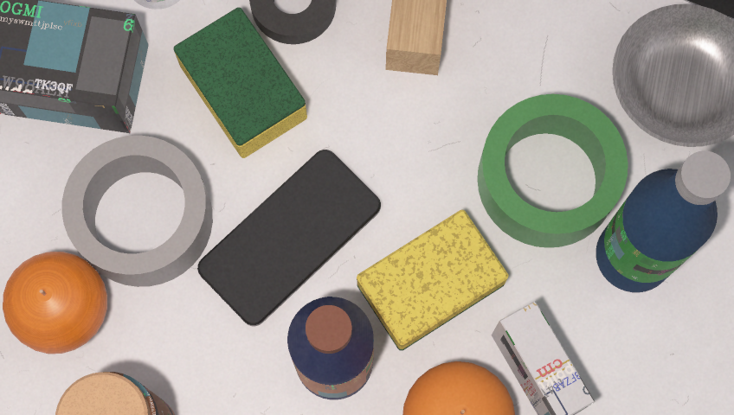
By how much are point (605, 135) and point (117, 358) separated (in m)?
0.41

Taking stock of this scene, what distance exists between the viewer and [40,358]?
40.97 inches

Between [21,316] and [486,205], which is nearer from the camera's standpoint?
[21,316]

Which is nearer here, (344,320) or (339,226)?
(344,320)

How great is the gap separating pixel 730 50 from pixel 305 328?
42.6 cm

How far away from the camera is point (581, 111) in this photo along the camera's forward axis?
1038 mm

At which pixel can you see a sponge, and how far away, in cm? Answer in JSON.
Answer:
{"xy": [241, 82], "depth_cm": 105.2}

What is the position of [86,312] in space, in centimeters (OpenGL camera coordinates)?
(-20.3, -7.6, -99.1)

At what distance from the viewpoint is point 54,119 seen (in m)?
1.08

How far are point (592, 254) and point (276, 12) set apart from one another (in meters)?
0.31

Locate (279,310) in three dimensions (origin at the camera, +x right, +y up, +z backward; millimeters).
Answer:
(-67, -79, -1049)

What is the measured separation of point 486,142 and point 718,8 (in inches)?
27.34

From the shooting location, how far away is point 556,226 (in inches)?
40.01

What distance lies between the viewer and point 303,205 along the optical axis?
1061mm

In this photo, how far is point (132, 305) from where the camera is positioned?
1.05 metres

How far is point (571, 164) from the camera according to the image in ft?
3.54

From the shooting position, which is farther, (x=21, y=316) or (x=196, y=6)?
(x=196, y=6)

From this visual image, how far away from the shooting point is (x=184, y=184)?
40.32 inches
